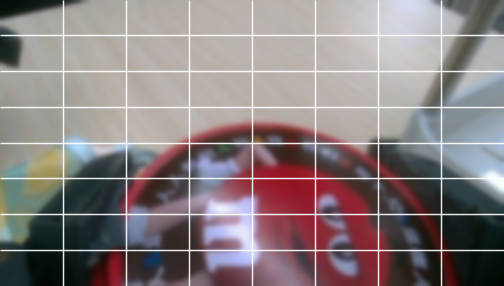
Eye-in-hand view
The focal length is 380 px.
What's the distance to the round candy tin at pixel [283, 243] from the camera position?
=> approximately 0.075 m
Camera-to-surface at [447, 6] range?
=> approximately 1.518 m
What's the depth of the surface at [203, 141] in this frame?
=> approximately 0.089 m
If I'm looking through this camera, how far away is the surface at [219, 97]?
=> approximately 0.336 m
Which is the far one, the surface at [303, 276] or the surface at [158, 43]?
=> the surface at [158, 43]
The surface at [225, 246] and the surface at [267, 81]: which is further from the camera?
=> the surface at [267, 81]
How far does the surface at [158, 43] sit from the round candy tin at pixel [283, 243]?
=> approximately 0.355 m
